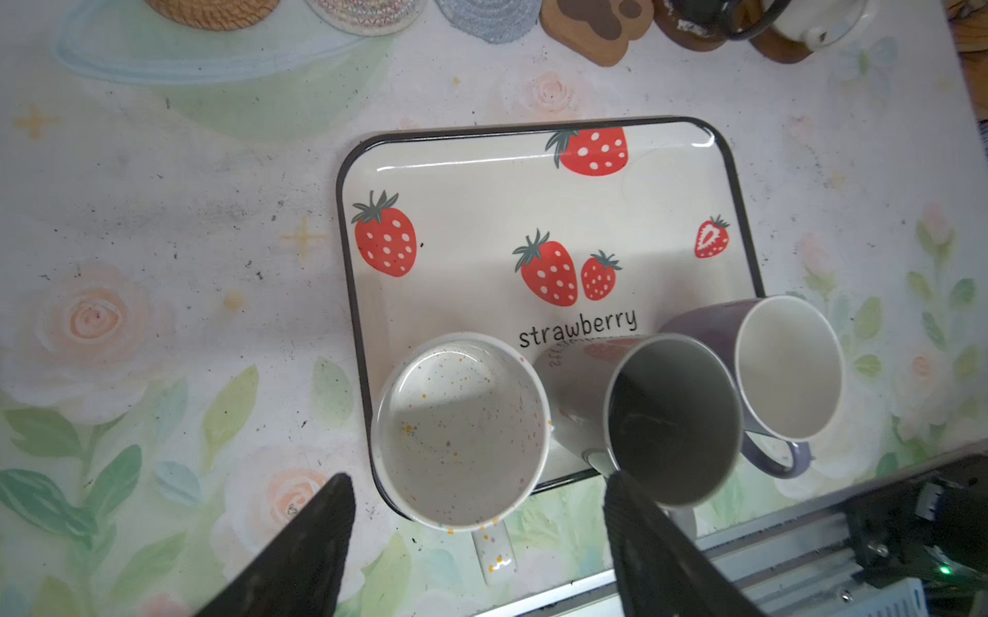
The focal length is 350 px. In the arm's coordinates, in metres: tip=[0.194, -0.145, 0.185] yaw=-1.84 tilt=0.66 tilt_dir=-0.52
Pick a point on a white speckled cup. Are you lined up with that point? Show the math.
White speckled cup: at (461, 416)
Going straight down, the gripper lands at: (435, 411)
Offset right in the picture ≈ 0.019 m
Offset up in the picture ≈ -0.003 m
Picture right, in the arm's axes = (cos(yaw), sin(yaw)) = (cos(-1.84), sin(-1.84)) = (-0.266, -0.964)
Picture up, in the arm's axes = (-sin(yaw), cos(yaw)) = (0.964, -0.266)
Move = offset right · picture right + offset up · picture up = 0.019 · (-0.266, -0.964) + (-0.003) · (0.964, -0.266) = (-0.008, -0.018) m
Target = tip + move = (0.194, -0.145) + (-0.008, -0.018) = (0.186, -0.163) m
Distance to move = √((-0.008)² + (-0.018)²) = 0.01970 m
Lined up (within 0.02 m)? 0.01970 < 0.02, so yes
